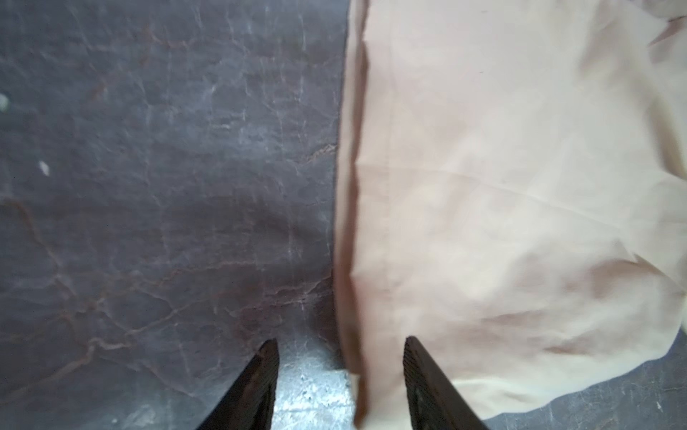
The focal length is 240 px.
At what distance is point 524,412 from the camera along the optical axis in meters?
0.167

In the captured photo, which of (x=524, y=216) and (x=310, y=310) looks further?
(x=524, y=216)

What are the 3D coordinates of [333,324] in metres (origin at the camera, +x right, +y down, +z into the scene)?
(-0.004, 0.057, 0.134)

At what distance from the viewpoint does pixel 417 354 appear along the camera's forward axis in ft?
0.268

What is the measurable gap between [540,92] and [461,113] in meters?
0.079

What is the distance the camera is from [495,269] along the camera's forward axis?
0.150 m

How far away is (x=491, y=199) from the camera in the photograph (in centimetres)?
15.5

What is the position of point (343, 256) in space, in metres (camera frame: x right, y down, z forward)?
(0.001, 0.023, 0.140)

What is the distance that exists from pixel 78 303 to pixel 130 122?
7.7 cm

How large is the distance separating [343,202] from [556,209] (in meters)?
0.153

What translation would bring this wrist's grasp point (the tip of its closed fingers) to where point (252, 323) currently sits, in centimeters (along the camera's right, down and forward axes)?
(-4.4, 0.1, 2.7)

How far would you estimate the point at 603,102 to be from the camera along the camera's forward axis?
19.8 cm

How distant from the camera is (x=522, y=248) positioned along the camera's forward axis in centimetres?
15.8

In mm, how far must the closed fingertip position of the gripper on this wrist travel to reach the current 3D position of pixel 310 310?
40

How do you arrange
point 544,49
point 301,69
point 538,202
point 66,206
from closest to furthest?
point 66,206 < point 301,69 < point 538,202 < point 544,49

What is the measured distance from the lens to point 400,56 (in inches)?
6.38

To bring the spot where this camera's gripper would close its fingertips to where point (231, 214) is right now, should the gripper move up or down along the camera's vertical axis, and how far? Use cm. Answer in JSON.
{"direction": "up", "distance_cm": 5.1}

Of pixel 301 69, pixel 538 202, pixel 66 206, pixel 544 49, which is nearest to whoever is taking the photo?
pixel 66 206

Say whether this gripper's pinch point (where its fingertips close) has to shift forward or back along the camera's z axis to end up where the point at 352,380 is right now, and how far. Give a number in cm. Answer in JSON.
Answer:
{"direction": "forward", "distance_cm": 4.0}

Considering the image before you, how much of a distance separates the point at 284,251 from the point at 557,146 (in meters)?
0.209

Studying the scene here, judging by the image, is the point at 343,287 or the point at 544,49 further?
the point at 544,49

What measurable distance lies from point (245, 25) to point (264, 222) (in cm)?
10.6

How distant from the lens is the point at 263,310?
12.3 centimetres

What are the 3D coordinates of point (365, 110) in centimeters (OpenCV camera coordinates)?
(1.6, -6.1, 15.4)

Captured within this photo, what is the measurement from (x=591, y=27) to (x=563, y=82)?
59 mm

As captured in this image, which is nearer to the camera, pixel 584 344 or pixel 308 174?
pixel 308 174

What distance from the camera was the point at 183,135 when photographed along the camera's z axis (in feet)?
0.396
